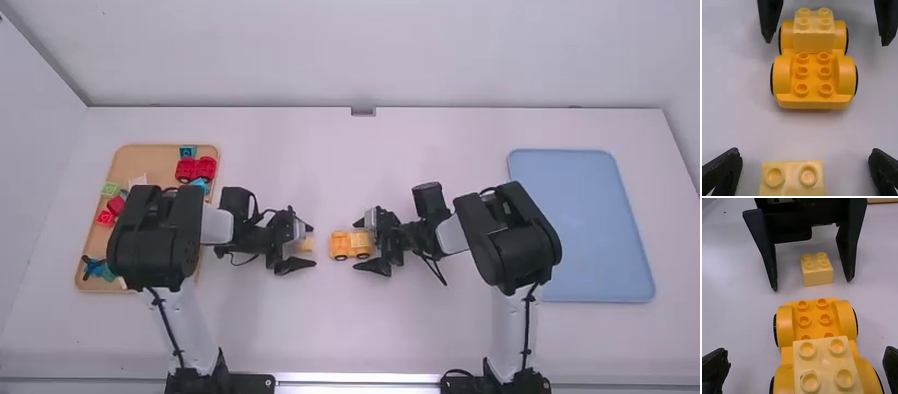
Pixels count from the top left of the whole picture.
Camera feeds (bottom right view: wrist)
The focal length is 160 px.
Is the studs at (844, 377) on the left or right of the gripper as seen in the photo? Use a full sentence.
The studs at (844, 377) lies to the gripper's right.
